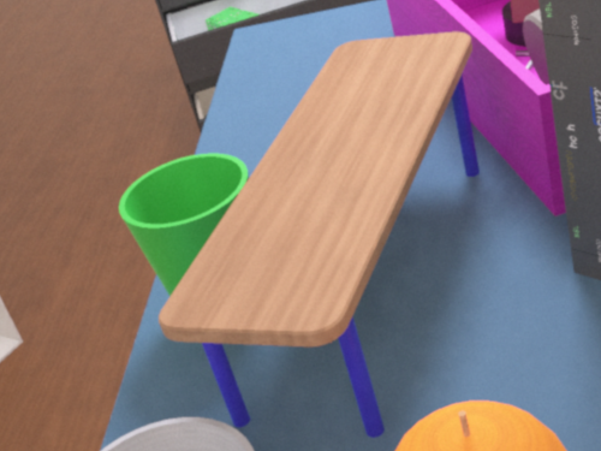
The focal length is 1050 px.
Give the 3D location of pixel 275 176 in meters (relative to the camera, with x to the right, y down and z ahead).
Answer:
(-0.012, -0.024, 0.516)

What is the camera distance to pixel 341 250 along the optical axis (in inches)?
17.64

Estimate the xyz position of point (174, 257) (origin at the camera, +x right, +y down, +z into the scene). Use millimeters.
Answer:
(-63, 16, 524)

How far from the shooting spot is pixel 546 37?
0.455 meters

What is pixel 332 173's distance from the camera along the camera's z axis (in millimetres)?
504

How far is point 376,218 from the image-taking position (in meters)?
0.462

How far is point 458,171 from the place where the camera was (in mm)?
632

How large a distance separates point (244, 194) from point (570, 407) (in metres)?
0.182

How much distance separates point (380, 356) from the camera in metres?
0.509

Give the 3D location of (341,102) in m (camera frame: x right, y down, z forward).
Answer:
(0.022, -0.066, 0.565)

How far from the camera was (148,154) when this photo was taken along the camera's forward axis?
8.618 feet

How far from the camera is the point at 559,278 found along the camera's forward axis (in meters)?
0.524

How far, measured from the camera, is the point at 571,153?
481 millimetres
